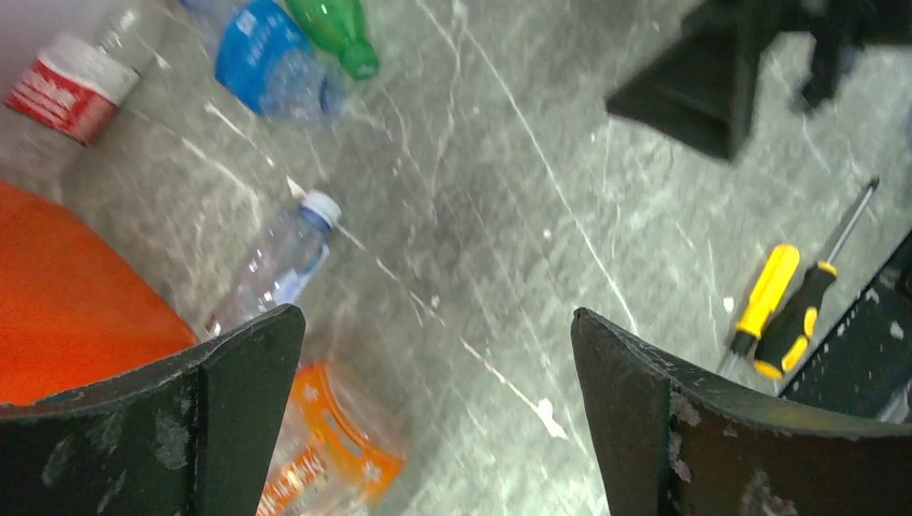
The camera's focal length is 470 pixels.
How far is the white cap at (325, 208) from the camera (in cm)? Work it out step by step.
Real size ≈ 3.1 cm
Opposite edges: (307, 195), (338, 218)
Size in pixels = √((338 - 307)² + (218 - 195)²) = 39 px
Distance = focal length × real size / size in pixels = 470 × 3.1 / 39 = 37.4 cm
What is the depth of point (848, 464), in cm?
4.8
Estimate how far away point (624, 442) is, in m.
0.102
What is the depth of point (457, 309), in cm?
39.3
